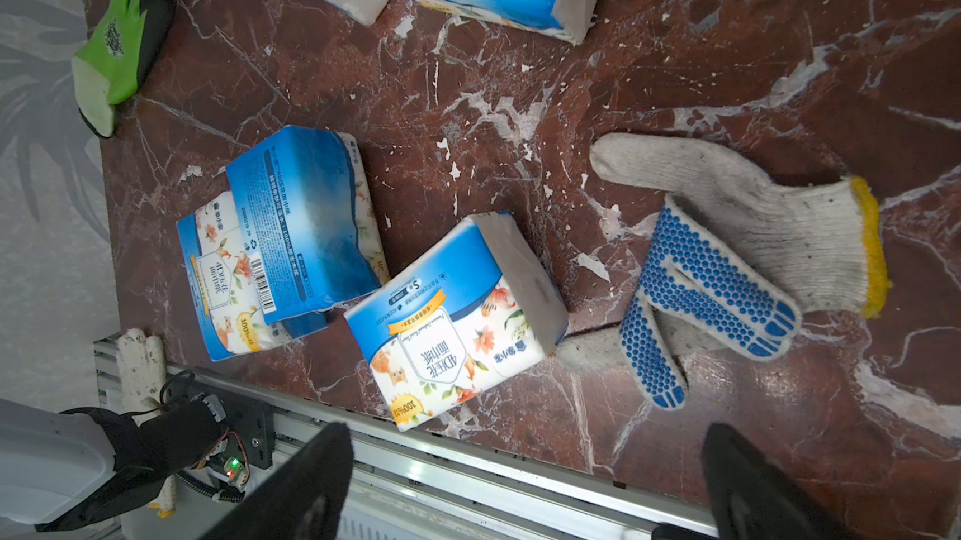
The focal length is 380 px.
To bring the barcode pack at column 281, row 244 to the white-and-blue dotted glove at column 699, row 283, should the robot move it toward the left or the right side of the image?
Right.
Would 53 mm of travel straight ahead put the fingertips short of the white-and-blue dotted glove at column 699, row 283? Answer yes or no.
Yes.
